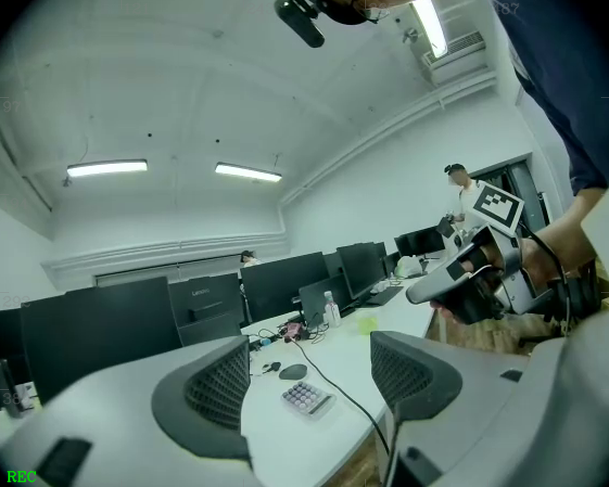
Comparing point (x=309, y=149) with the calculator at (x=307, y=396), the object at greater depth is point (x=309, y=149).
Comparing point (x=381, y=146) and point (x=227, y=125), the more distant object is point (x=381, y=146).
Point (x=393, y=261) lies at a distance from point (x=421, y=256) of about 74 cm.
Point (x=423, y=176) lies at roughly 214 cm from the camera.
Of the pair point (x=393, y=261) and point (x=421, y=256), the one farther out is point (x=421, y=256).
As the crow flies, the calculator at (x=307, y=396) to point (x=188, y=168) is 363 cm.
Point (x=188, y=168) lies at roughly 259 cm from the camera.
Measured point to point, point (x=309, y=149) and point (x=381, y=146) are 140 cm apart.
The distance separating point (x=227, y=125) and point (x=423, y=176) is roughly 316 cm.
